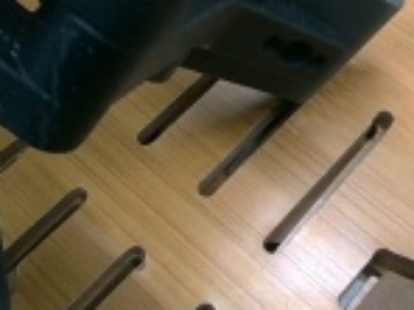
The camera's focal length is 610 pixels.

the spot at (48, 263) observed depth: 10.3 cm.
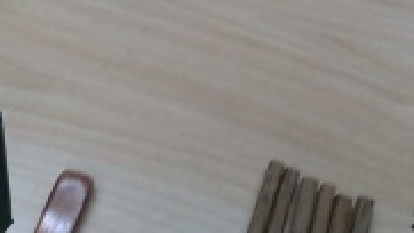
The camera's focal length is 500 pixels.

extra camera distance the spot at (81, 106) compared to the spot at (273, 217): 3.2 cm.
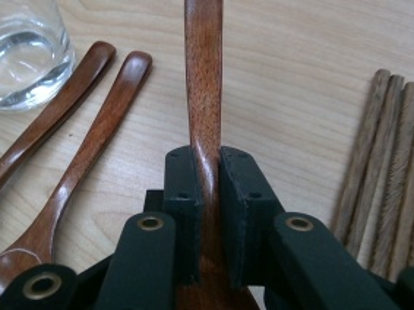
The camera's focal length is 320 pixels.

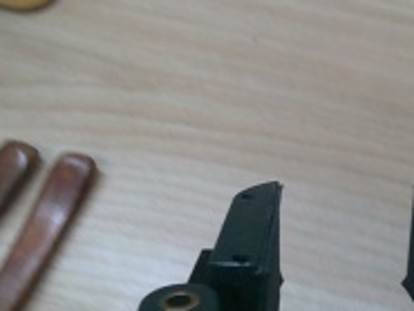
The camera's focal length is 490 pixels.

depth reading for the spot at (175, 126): 19.8 cm.
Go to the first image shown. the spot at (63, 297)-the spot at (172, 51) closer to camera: The spot at (172, 51).
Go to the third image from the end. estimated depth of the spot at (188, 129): 23.5 cm.
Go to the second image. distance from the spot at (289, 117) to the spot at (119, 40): 9.9 cm.
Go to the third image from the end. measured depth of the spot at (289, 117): 24.4 cm.
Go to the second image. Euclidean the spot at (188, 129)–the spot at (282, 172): 4.8 cm.
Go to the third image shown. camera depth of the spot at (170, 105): 17.3 cm.
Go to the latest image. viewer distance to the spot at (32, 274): 16.8 cm.
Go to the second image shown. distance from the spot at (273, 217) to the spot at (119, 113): 8.7 cm.
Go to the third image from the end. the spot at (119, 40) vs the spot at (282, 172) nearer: The spot at (282, 172).
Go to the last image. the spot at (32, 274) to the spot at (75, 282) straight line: 1.3 cm.
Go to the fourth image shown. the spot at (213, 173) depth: 18.2 cm.
